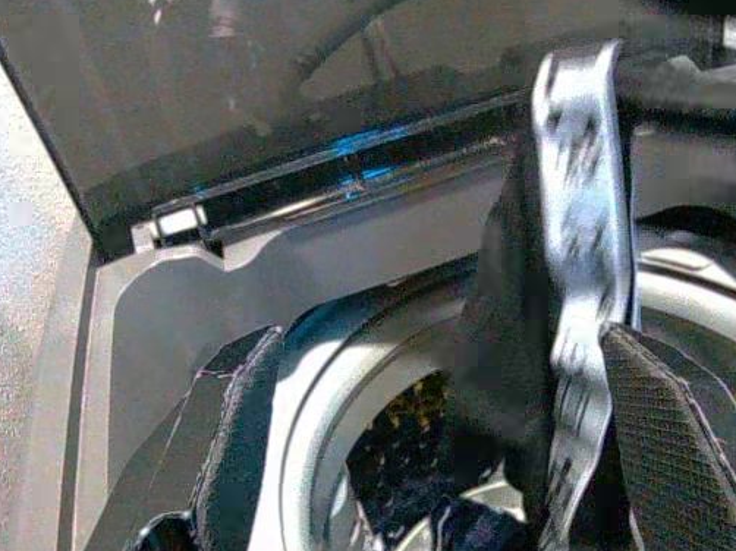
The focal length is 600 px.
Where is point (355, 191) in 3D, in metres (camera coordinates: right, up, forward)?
(-0.008, 0.053, 0.373)

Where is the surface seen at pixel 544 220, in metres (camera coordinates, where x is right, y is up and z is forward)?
(0.070, 0.022, 0.235)

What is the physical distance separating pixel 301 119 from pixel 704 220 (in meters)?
0.319

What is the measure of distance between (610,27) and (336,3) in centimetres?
19.1

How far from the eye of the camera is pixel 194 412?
0.269 feet

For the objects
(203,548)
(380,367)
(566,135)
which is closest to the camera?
(203,548)

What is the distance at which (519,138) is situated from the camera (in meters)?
0.236

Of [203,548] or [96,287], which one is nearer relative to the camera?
[203,548]

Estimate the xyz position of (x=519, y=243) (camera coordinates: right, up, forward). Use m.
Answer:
(0.064, 0.013, 0.252)

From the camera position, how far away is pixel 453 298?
469mm

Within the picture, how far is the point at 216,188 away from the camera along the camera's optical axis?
14.36 inches

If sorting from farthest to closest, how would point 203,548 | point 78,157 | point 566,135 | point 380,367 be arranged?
point 380,367
point 78,157
point 566,135
point 203,548

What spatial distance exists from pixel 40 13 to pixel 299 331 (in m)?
0.248

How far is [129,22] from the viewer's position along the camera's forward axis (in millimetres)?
315

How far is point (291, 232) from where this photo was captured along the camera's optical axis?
1.184 ft

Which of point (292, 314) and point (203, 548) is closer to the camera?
point (203, 548)

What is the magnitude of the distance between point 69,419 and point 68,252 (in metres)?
0.130

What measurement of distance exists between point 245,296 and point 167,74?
5.38 inches

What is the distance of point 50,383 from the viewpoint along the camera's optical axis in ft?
0.780

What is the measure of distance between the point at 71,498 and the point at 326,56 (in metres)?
0.273

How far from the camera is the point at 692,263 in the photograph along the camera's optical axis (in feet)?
1.503

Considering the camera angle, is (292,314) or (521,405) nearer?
(521,405)

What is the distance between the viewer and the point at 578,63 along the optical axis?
21.2 centimetres
